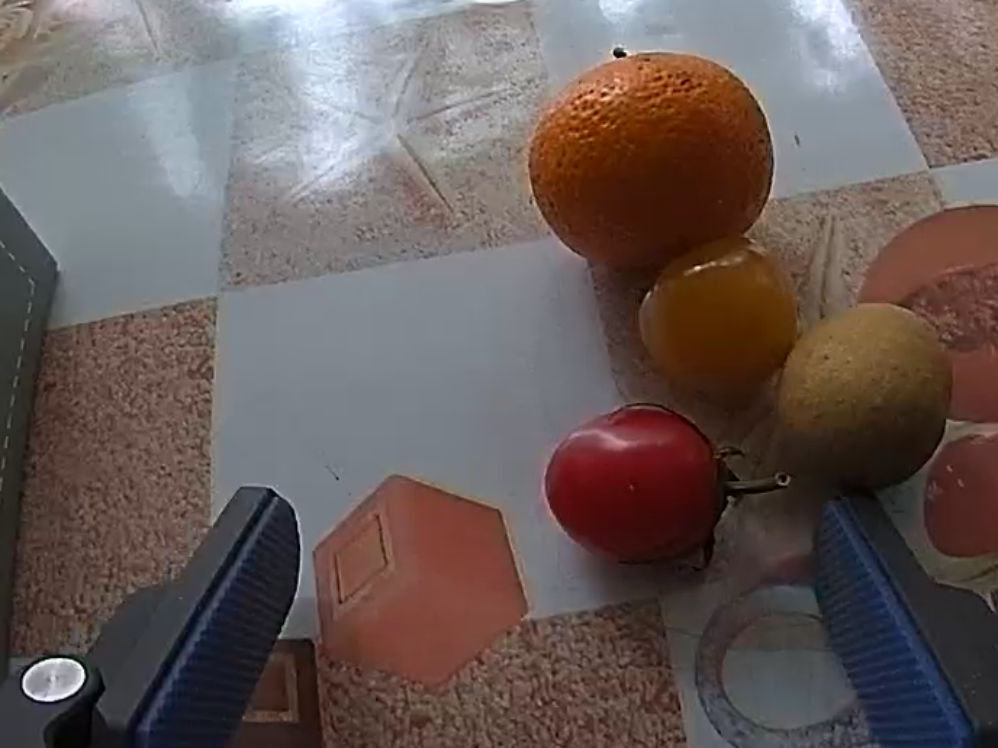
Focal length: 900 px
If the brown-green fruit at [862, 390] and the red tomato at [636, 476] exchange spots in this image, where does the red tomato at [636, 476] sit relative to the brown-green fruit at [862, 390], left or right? right
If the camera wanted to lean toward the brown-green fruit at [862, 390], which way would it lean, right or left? right
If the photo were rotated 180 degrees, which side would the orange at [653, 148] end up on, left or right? left
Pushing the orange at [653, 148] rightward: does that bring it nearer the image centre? no
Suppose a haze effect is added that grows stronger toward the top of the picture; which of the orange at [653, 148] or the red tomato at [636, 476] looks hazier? the orange
